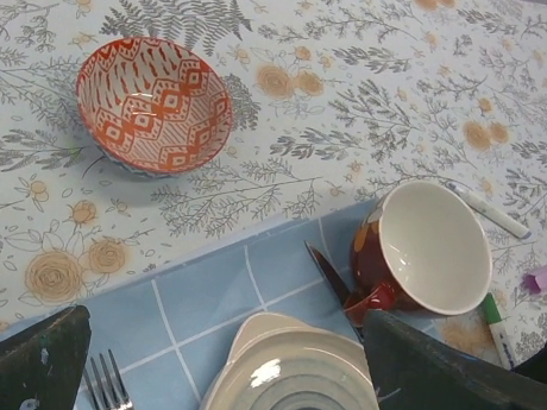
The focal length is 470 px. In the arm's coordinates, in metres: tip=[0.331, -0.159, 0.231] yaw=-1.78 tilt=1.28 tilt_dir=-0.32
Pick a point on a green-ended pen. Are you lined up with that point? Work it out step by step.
Green-ended pen: pixel (502, 339)
Where the gripper would land if it went straight down: (124, 388)
Error right in the image ≈ 0.366 m
Error up in the image ≈ 0.064 m
Image right, in the arm's axes = (cos(yaw), sin(yaw)) = (cos(-1.78), sin(-1.78)) = (-0.208, -0.978)
Image up, in the arm's axes = (-sin(yaw), cos(yaw)) = (0.978, -0.208)
Move = error right * image right + error up * image up = 0.366 * (-0.208, -0.978) + 0.064 * (0.978, -0.208) = (-0.014, -0.371) m
Goal = tip + move = (0.331, -0.159) + (-0.014, -0.371) = (0.317, -0.530) m
Length of the move = sqrt((-0.014)^2 + (-0.371)^2) = 0.371 m
Lined up (within 0.02 m)? 0.371 >= 0.02, so no
